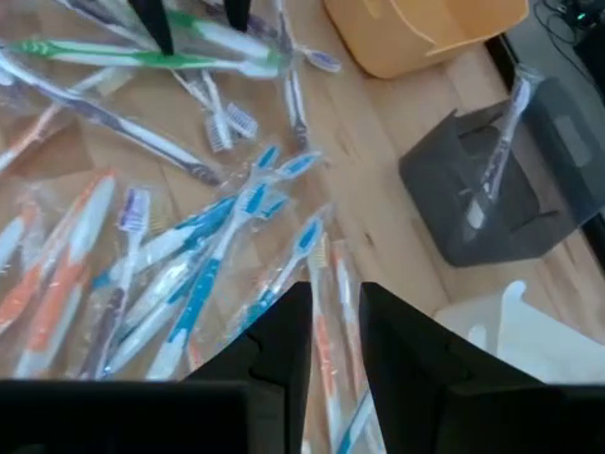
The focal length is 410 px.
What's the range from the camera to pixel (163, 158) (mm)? 301 mm
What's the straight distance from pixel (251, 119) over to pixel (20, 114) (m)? 0.162 m
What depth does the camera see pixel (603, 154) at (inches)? 16.6 in
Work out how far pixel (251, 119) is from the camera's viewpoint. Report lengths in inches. 13.4 in
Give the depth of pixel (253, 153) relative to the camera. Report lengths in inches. 13.2 in
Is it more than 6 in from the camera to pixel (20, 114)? yes
